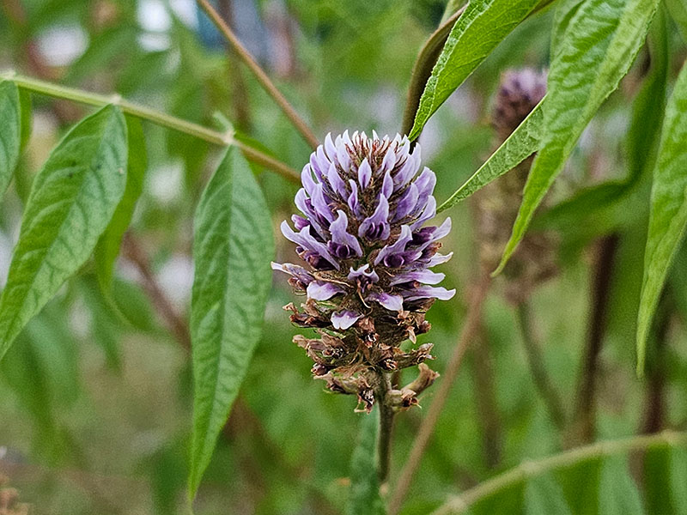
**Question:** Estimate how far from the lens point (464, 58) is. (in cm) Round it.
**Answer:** Around 13cm.

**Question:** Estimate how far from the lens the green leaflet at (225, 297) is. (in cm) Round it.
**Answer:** Around 16cm.

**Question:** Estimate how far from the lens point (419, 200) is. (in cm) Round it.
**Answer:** Around 14cm.

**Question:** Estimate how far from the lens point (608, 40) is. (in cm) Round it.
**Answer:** Around 13cm.

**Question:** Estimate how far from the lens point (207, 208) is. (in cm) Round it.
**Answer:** Around 16cm.

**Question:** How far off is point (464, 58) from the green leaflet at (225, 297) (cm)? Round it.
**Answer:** Roughly 5cm in a straight line.

